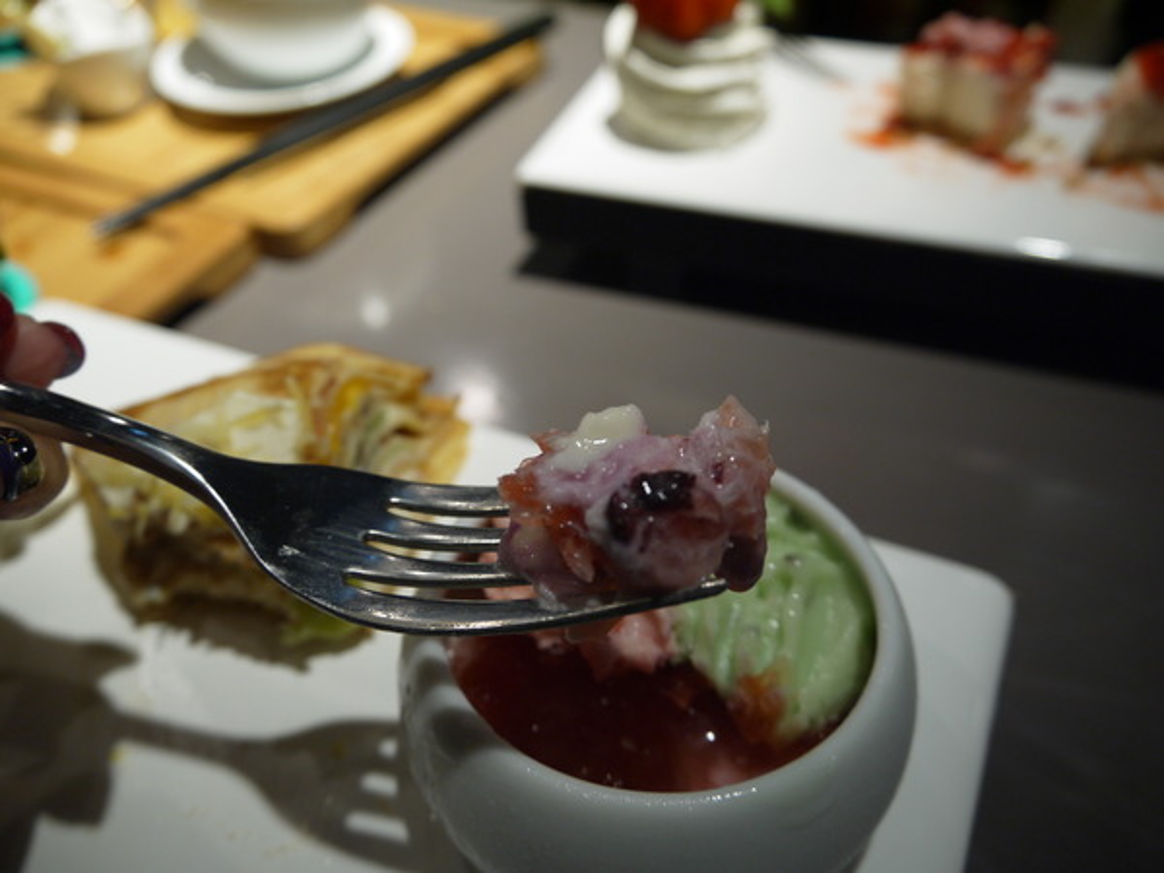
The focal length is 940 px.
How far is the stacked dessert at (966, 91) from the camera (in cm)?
39.9
